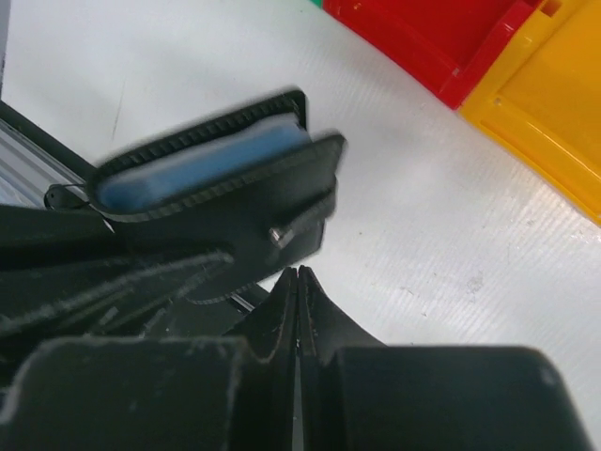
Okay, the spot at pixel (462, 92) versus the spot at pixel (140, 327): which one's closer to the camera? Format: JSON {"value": "spot at pixel (140, 327)"}
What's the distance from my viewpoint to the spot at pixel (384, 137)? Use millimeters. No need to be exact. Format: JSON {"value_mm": 285}
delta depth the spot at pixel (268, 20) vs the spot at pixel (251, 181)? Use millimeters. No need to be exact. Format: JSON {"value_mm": 196}
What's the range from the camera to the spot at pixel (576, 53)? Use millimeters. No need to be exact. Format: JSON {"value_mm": 225}
